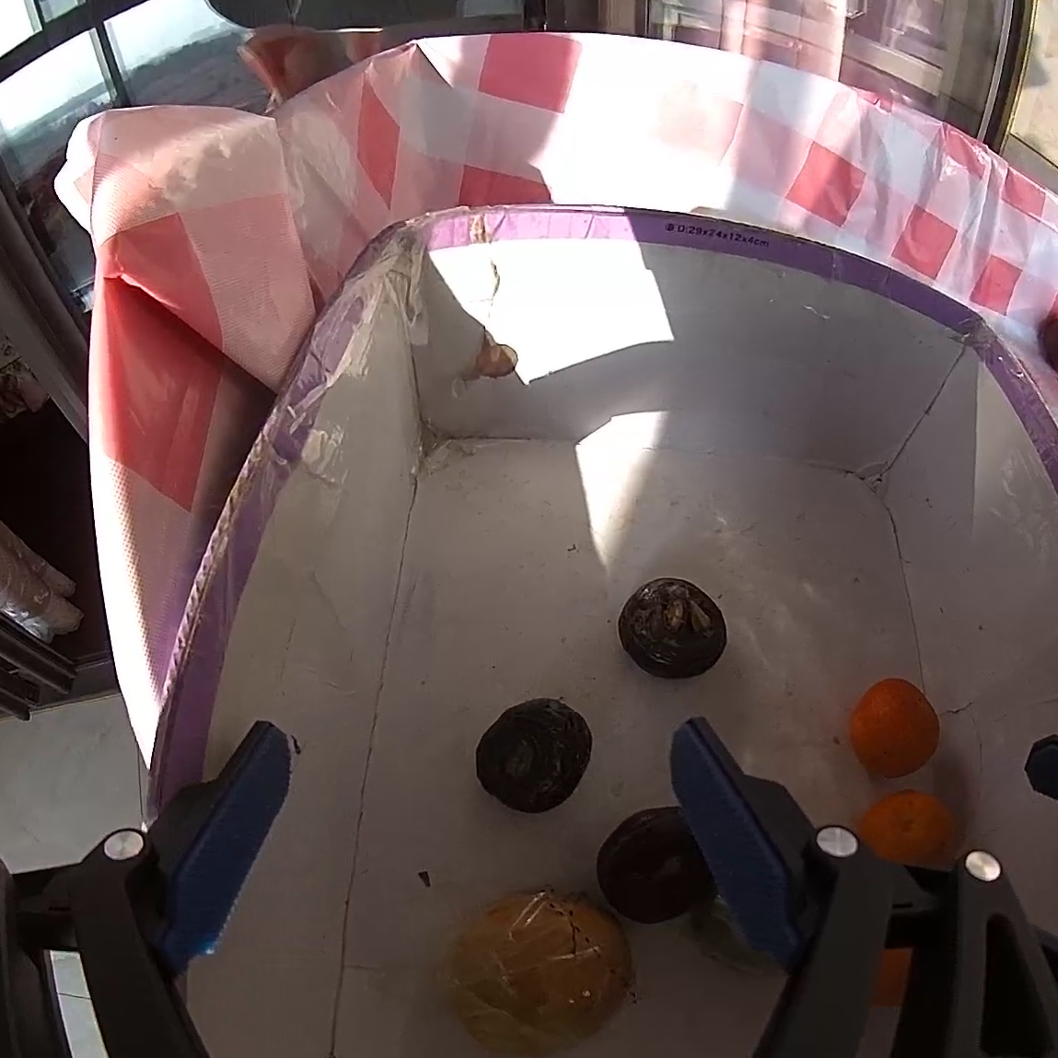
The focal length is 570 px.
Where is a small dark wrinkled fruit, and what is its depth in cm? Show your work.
Location: (532, 754)
Edges: (501, 801), (567, 706)
Span in pixels = sqrt((567 - 501)**2 + (801 - 706)**2) = 116 px
Real span ~ 3.9 cm
Depth = focal length * real span / span in pixels = 570 * 3.9 / 116 = 19.2 cm
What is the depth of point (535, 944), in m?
0.145
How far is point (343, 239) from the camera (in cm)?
18.5
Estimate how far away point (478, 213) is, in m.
0.166
